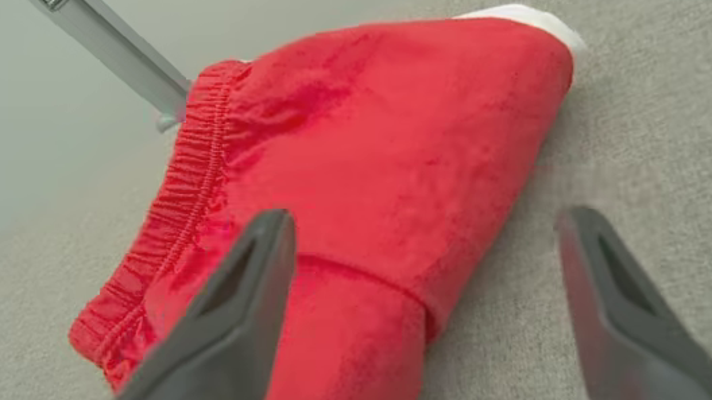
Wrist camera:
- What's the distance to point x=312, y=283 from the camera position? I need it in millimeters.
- 178 mm
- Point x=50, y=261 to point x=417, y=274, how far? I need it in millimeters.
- 336 mm
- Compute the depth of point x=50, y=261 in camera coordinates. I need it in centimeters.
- 43.4 cm
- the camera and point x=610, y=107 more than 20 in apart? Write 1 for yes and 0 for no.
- 0
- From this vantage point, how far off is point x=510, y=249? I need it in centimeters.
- 20.2 cm
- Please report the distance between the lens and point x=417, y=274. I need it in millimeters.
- 170 mm
